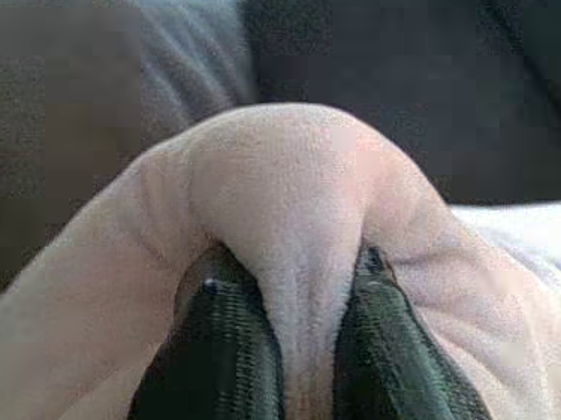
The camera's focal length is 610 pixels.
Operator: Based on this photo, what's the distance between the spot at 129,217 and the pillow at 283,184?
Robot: about 0.035 m
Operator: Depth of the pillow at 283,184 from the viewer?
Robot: about 0.082 m
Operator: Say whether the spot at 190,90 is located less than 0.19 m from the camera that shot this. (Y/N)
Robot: N
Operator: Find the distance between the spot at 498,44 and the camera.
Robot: about 0.521 m
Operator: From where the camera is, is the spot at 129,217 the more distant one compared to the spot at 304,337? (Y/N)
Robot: Y
